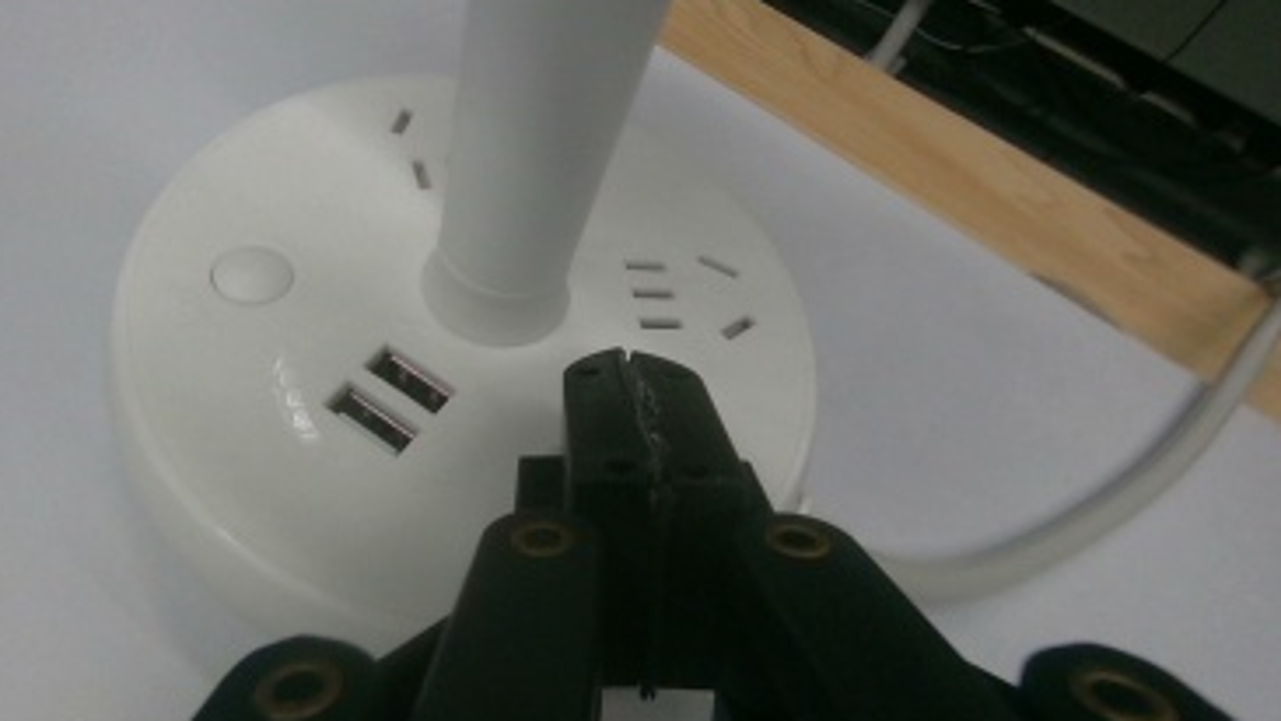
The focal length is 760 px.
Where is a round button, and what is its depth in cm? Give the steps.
Position in the image: (250, 278)
Edges: (211, 274), (292, 274)
Size in the image = 292 − 211 = 81 px
True size ≈ 1.2 cm
Distance = focal length × true size ÷ size in the image = 760 × 1.2 ÷ 81 = 11.3 cm
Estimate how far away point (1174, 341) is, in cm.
24.3
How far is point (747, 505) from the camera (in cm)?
7.6
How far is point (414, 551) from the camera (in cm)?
10.0
